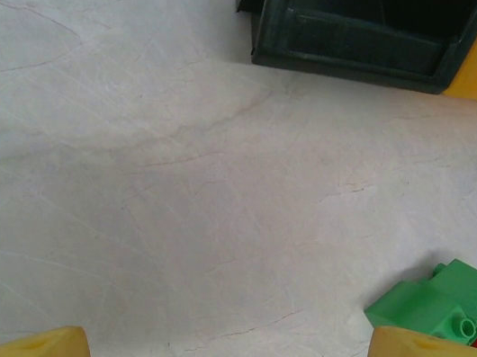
[request] If this photo were printed on thin paper and viewed from the front, which side would the black container located at (408, 42) be on, right or left?
[reply] right
[request] Which way should the black container located at (408, 42) slide to get closer to the centre of the photo, left or right?
[reply] left
